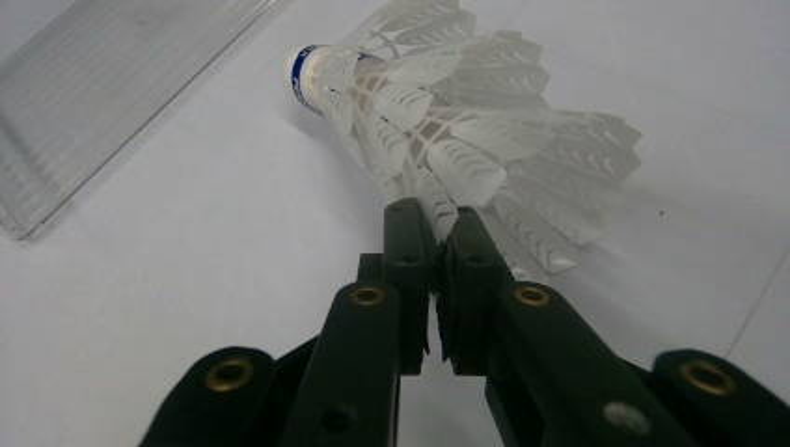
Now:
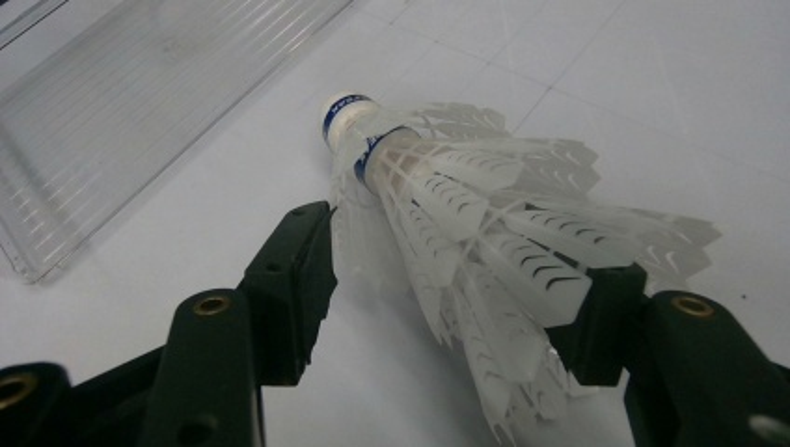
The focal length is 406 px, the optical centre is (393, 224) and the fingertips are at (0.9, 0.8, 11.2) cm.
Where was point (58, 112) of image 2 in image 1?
[42, 86]
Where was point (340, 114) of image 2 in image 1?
[305, 64]
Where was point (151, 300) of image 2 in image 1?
[129, 250]
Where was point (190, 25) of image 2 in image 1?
out of view
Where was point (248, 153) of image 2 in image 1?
[218, 112]
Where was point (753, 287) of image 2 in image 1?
[670, 204]
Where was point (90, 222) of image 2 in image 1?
[71, 183]
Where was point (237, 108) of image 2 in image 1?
[208, 72]
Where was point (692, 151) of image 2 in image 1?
[626, 81]
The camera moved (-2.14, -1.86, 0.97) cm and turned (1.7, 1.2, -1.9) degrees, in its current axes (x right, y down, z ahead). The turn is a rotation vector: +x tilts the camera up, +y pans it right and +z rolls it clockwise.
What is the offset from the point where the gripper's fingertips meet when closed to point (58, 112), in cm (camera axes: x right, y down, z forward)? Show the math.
Same point in image 1: (42, 86)
Lens distortion: small
Corrected for the turn = (42, 86) rotated by (-1.7, -1.2, 1.9) degrees = (35, 85)
Disparity in y = 85 - 112 = -27 px
Pixels from centre = 85 - 224 = -139 px
Depth = (focal length × move down - pixels from centre × move ahead) / disparity = (406 × (-1.86) - (-139) × 0.97) / (-27) = (-755.16 - (-134.83)) / (-27) = -620.33 / (-27) = 23.0 cm
Right of the camera ≈ -19.2 cm
Down from the camera ≈ -6.4 cm
Offset = (right, down, depth) - fingertips = (-19.2, -6.4, 23.0) - (0.9, 0.8, 11.2) = (-20.1, -7.2, 11.8) cm
Between the fingers? no
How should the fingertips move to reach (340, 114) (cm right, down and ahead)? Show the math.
Same point in image 1: (305, 64)
Lens distortion: small
Corrected for the turn = (305, 64) rotated by (-1.7, -1.2, 1.9) degrees = (302, 74)
Disparity in y = 74 - 114 = -40 px
Pixels from centre = 74 - 224 = -150 px
Depth = (focal length × move down - pixels from centre × move ahead) / disparity = (406 × (-1.86) - (-150) × 0.97) / (-40) = (-755.16 - (-145.5)) / (-40) = -609.66 / (-40) = 15.2 cm
Right of the camera = (x - centre x) × depth / focal length = (340 - 393) × 15.2 / 406 = -2.0 cm
Down from the camera = (y - centre y) × depth / focal length = (114 - 224) × 15.2 / 406 = -4.1 cm
Offset = (right, down, depth) - fingertips = (-2.0, -4.1, 15.2) - (0.9, 0.8, 11.2) = (-2.9, -4.9, 4.0) cm
Between the fingers? no
